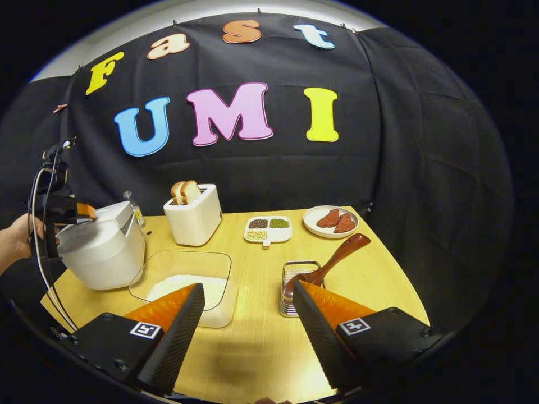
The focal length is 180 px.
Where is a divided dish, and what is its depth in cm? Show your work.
Position in the image: (268, 229)
Edges: (243, 232), (292, 230)
Size in the image = √((292 − 243)² + (232 − 230)²) = 49 px
Actual size ≈ 16.4 cm
Distance = focal length × actual size ÷ size in the image = 180 × 16.4 ÷ 49 = 60.2 cm
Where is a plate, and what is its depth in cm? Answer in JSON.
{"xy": [314, 217], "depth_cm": 63.9}
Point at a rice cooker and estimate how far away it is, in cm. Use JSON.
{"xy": [102, 249], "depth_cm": 33.2}
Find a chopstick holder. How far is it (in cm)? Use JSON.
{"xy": [288, 309], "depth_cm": 29.0}
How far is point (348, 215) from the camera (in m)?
0.589
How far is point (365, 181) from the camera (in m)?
0.809
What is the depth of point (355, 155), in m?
0.752
